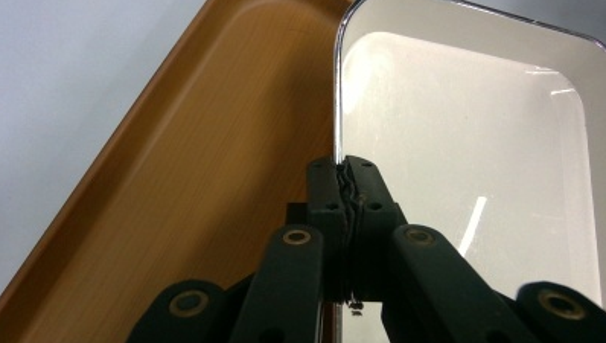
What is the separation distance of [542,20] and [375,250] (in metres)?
0.209

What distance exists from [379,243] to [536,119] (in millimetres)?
133

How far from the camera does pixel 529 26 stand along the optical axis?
0.135 metres

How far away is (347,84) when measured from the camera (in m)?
0.137

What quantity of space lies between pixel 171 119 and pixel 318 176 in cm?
7.0

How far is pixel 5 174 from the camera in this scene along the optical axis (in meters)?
0.117

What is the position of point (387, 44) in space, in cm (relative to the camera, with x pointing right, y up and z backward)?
(3.8, 5.6, -14.6)

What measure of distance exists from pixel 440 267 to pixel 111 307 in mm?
107

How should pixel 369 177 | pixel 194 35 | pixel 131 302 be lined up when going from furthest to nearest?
pixel 194 35 > pixel 131 302 > pixel 369 177

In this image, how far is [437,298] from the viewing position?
54mm

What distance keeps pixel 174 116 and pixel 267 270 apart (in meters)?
0.091

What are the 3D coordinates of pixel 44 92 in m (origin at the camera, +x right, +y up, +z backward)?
(-0.098, 0.030, -0.127)

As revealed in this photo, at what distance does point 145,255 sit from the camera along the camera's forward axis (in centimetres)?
11.7

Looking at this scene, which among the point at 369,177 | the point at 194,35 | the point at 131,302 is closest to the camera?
the point at 369,177

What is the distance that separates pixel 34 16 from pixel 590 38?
234mm

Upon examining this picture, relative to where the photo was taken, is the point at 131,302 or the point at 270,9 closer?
the point at 131,302

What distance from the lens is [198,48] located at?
0.450 feet

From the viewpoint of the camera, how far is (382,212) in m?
0.077

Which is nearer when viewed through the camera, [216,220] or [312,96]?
[216,220]

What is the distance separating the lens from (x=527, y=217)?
0.480 ft

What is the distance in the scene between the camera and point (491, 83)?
0.518 feet

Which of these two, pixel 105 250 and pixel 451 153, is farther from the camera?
pixel 451 153

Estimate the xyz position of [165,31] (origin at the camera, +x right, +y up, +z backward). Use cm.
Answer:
(-5.9, 6.1, -14.3)
